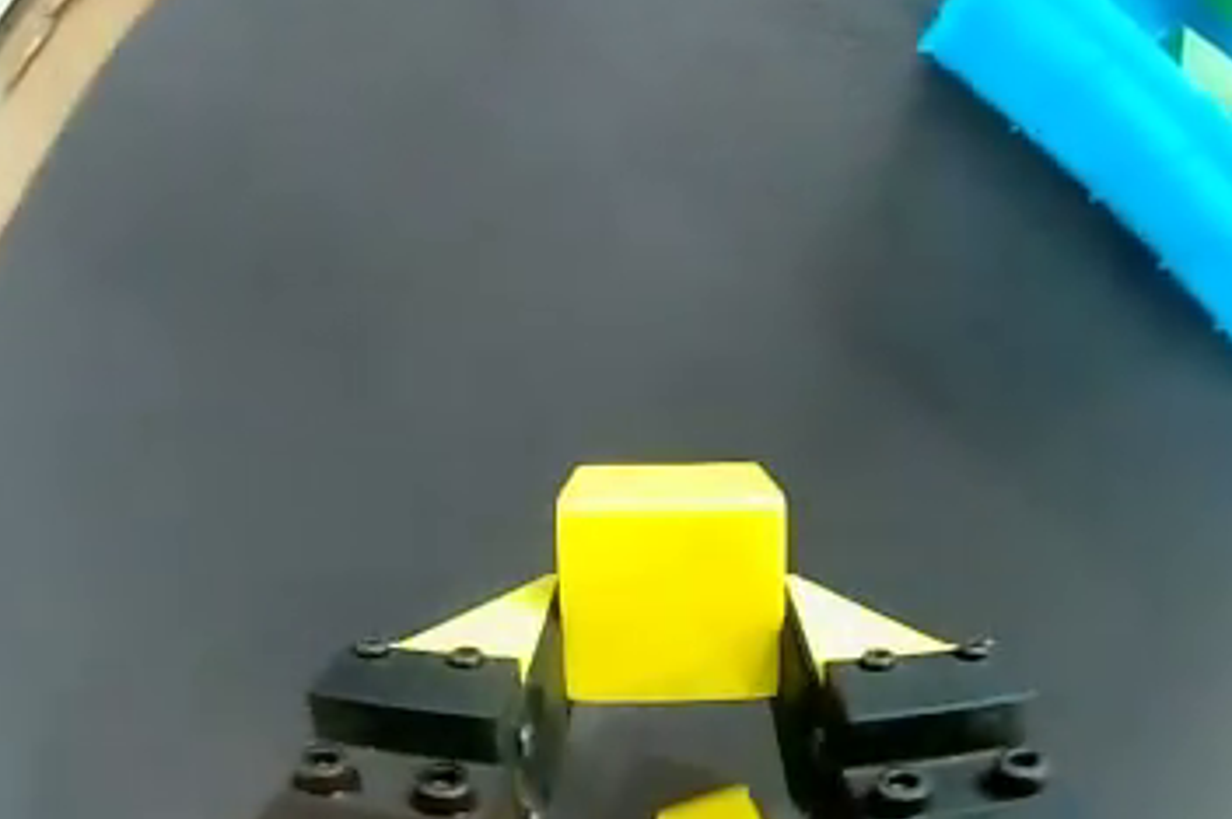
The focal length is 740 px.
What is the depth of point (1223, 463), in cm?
20.7
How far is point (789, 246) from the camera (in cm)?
20.4
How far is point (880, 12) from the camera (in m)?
0.212
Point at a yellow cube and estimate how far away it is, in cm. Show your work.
Position in the image: (673, 547)
Endpoints: (561, 582), (785, 582)
Span in the image = 785 - 561 = 224 px
Physical span ~ 3.2 cm
Distance from the camera = focal length * physical span / span in the image = 740 * 3.2 / 224 = 10.6 cm
